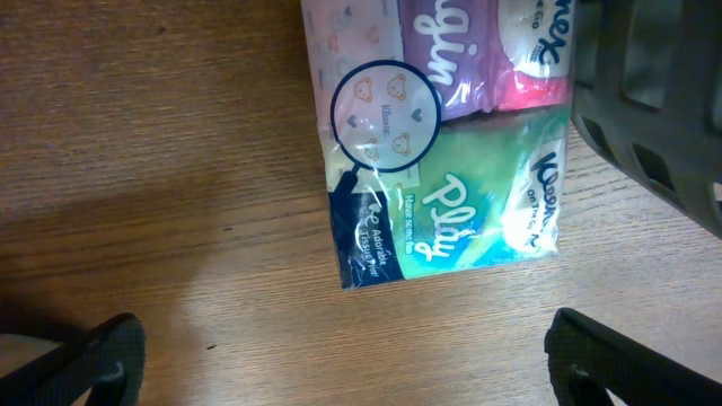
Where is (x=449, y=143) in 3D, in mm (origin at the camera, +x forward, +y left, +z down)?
(92, -22, -15)

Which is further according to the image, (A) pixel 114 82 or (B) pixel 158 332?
(B) pixel 158 332

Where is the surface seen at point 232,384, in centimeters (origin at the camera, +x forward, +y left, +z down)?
(20.7, 7.4, 10.2)

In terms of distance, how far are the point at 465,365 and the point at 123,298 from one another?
0.625 feet

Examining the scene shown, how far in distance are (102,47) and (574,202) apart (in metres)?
0.209

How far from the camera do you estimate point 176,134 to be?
0.471 feet

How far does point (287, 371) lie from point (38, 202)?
144 mm

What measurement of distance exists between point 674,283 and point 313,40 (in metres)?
0.243

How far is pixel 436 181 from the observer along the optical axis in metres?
0.097

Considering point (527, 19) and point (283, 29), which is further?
point (283, 29)

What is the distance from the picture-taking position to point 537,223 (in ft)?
0.353

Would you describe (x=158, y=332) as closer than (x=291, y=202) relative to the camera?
No

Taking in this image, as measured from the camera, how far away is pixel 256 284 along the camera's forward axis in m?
0.178

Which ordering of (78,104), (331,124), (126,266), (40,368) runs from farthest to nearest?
(126,266), (78,104), (331,124), (40,368)

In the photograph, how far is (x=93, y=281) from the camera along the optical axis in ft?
0.552

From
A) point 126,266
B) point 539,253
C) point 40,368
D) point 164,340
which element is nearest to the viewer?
point 40,368

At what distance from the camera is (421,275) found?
11.6 centimetres

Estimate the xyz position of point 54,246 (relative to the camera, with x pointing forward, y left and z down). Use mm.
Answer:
(159, 135, 18)

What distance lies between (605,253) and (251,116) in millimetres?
190

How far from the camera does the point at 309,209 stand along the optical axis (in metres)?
0.163

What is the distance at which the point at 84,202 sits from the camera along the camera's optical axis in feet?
0.497

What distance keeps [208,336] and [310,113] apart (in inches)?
5.07

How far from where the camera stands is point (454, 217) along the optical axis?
0.336 ft
